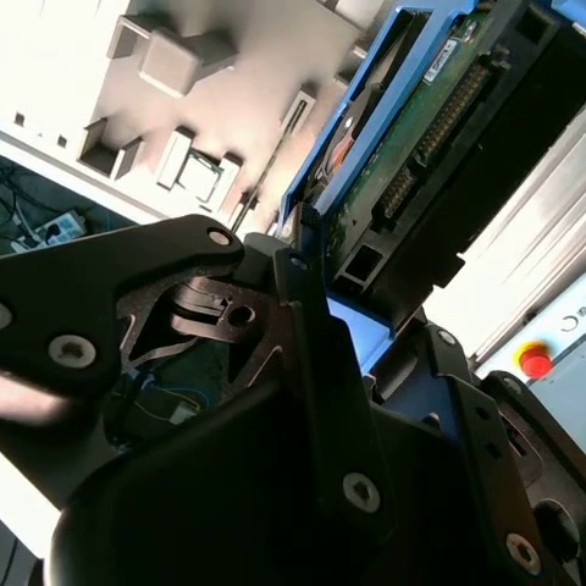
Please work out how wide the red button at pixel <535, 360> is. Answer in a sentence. From the image, the width of the red button at pixel <535, 360> is estimated at 3.0 cm.
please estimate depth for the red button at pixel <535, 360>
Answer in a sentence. The camera's distance to the red button at pixel <535, 360> comes out to 48.2 cm.
